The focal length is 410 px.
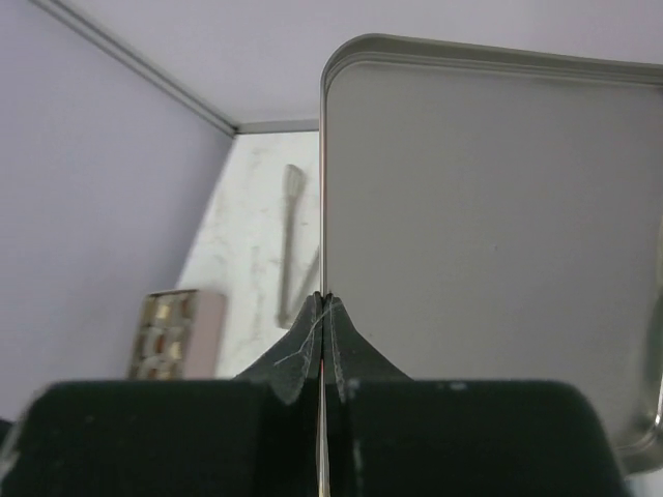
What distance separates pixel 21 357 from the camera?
2.307 ft

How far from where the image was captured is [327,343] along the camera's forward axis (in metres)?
0.098

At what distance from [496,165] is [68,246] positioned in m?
0.769

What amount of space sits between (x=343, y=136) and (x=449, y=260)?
0.076 m

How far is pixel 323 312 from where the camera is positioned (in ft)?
0.406

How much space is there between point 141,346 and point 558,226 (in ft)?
2.507

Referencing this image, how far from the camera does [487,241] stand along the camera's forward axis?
0.643 ft

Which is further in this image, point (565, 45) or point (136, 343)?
point (136, 343)

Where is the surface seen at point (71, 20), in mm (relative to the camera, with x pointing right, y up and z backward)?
(-424, 378, -660)

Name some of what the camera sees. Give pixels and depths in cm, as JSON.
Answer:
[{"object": "pink box", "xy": [171, 333], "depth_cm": 73.7}, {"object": "flat metal lid", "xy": [487, 239], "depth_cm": 19.6}]

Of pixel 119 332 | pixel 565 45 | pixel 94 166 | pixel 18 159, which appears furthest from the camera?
pixel 119 332

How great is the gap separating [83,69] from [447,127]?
2.442 feet

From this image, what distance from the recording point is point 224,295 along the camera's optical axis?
2.384ft

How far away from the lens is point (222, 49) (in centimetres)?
62.3

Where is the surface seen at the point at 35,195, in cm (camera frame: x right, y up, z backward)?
(-49.8, 9.2, -67.9)

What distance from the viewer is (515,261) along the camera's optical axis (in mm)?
199

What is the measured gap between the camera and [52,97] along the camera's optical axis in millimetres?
673

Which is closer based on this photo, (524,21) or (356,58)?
(356,58)
